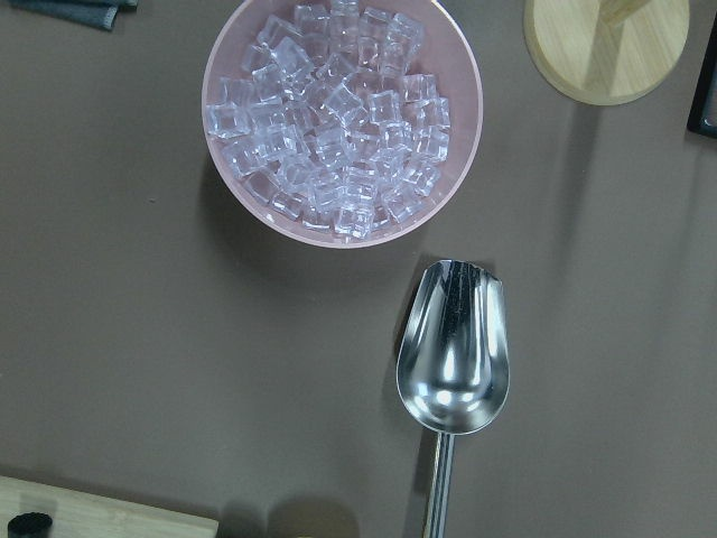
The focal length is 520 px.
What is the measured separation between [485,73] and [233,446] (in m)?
0.41

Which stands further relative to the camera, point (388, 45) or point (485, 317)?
point (485, 317)

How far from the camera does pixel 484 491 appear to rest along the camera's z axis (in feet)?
1.60

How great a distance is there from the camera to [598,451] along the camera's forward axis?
0.49 metres

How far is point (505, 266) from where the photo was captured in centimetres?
47.7

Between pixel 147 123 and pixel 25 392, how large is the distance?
0.26 m

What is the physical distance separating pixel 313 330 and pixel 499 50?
303 millimetres

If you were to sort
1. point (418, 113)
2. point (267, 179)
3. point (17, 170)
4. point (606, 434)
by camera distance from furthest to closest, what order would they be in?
point (606, 434) → point (17, 170) → point (418, 113) → point (267, 179)

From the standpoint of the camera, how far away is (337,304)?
0.47 metres

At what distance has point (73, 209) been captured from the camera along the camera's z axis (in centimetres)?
45.3

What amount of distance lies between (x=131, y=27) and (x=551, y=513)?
58.4cm

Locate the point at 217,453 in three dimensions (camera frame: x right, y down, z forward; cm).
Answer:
(-12.9, 16.9, 47.1)

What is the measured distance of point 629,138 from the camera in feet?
1.56

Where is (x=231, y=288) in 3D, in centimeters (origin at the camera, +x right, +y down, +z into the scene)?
(-11.5, 1.9, 46.4)

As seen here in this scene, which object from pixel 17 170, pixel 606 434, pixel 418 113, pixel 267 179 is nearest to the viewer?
pixel 267 179

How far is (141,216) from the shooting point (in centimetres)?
45.6

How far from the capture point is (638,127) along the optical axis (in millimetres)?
476

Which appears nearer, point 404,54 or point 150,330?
point 404,54

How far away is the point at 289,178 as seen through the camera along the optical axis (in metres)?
0.40

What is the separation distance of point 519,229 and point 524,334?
0.321 ft

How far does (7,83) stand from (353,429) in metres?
0.43

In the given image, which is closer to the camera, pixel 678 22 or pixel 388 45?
pixel 388 45

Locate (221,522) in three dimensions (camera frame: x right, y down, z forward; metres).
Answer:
(-0.127, 0.234, 0.474)
